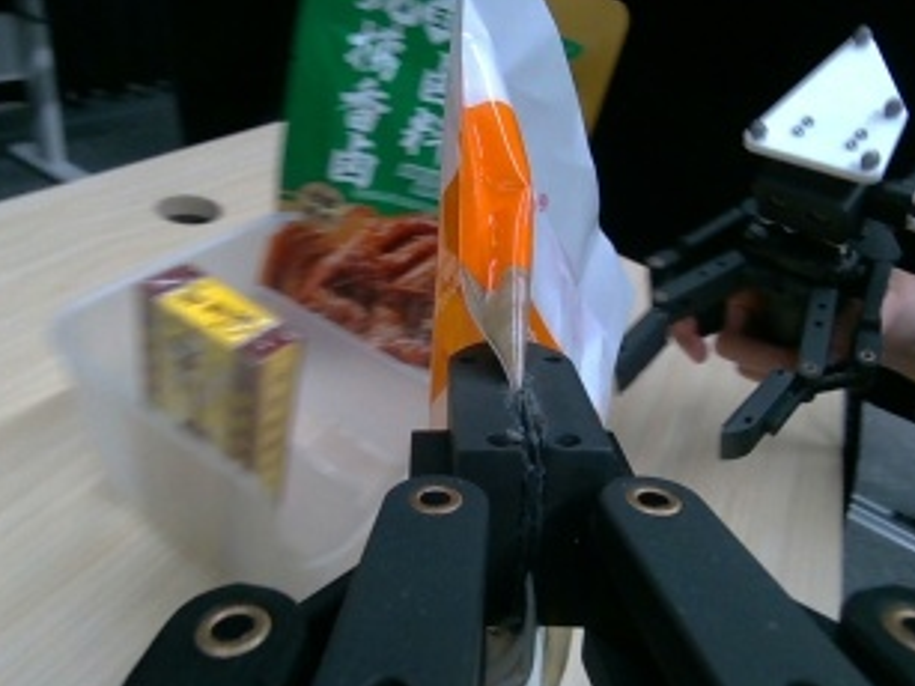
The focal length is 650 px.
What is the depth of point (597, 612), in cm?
7.8
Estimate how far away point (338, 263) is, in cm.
35.7
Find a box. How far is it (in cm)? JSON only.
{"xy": [272, 541], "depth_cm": 23.3}
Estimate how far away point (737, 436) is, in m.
0.26
